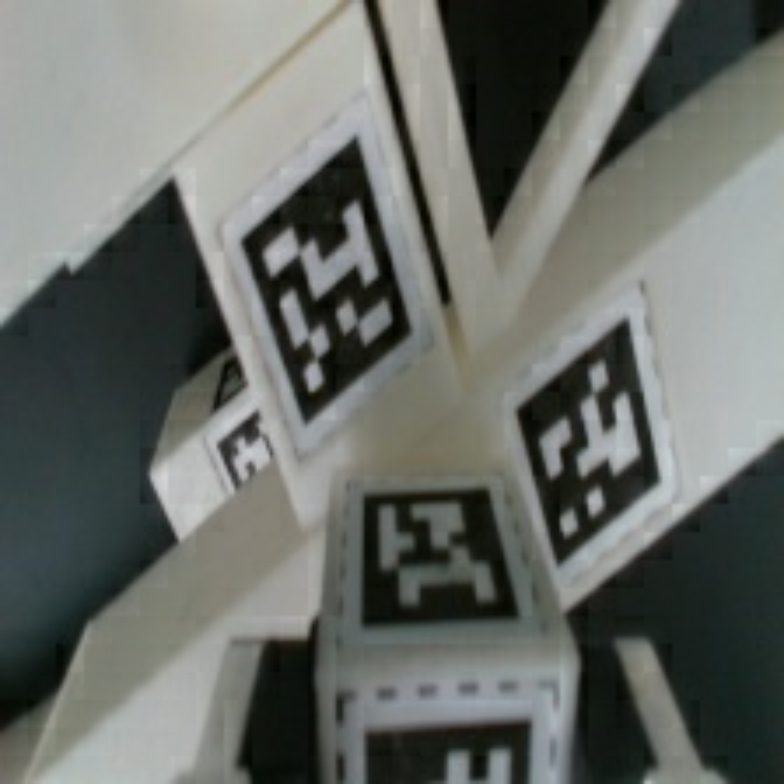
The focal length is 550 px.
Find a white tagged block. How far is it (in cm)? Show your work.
Position in the image: (586, 425)
Edges: (517, 464), (668, 432)
Apparent size = sqrt((668 - 517)^2 + (464 - 432)^2) = 154 px
Physical size: about 2.7 cm
Distance = focal length * physical size / apparent size = 550 * 2.7 / 154 = 9.6 cm
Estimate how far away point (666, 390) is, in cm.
9.7
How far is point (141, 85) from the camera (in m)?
0.08
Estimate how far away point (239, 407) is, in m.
0.17
